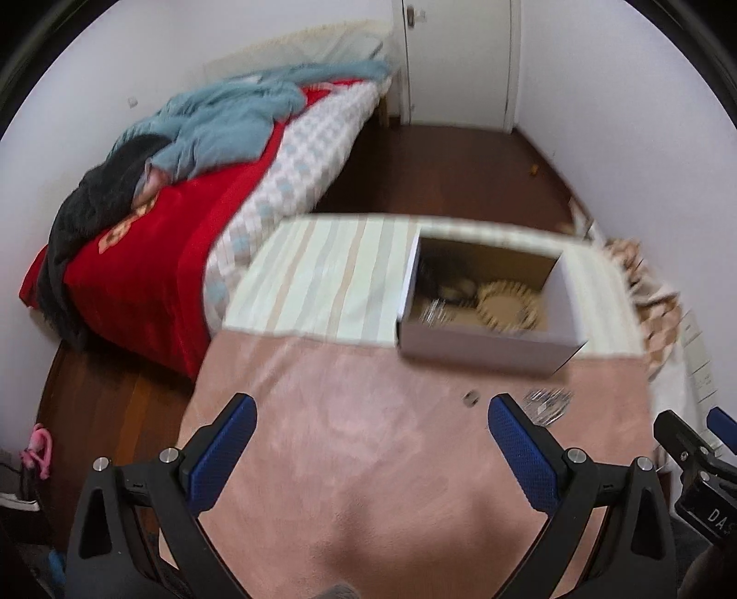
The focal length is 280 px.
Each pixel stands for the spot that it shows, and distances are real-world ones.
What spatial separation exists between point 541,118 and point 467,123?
27.81 inches

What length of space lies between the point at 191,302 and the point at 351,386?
0.274m

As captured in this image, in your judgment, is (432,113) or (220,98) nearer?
(220,98)

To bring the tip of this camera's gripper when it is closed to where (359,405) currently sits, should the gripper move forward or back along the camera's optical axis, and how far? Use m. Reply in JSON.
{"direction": "forward", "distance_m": 0.134}

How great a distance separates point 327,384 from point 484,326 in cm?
18.4

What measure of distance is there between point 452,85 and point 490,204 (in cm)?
127.6

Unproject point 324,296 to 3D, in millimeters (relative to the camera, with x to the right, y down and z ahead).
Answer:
(-57, -19, 345)

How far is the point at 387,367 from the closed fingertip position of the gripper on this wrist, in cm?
15.7

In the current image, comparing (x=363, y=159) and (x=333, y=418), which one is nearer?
(x=333, y=418)

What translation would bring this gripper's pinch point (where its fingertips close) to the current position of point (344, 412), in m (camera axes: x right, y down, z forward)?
(-0.026, 0.062, 0.131)

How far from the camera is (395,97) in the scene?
1720 mm

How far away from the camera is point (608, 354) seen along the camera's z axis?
0.259 meters

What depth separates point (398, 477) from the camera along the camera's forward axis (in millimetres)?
221

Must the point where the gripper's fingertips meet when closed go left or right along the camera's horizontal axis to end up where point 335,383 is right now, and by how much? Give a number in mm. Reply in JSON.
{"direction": "left", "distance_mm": 36}

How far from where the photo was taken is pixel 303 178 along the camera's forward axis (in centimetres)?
53.4

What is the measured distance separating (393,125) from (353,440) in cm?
229.2

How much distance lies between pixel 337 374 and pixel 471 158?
5.504 ft

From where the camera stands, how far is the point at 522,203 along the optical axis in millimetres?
1167

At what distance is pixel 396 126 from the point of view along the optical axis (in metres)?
1.848

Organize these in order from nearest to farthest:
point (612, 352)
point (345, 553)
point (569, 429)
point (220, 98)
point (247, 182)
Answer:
point (345, 553) → point (569, 429) → point (612, 352) → point (247, 182) → point (220, 98)

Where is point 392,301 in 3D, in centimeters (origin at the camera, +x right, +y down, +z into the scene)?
(2.5, -1.3, 33.3)

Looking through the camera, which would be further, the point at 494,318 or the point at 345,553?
the point at 494,318

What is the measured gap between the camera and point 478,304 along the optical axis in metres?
0.315

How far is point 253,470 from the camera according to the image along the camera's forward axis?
0.750 feet

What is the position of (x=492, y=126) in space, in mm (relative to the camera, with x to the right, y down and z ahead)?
(989, -1518, 1778)

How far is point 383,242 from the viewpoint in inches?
15.51

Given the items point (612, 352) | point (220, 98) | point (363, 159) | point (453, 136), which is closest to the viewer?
point (612, 352)
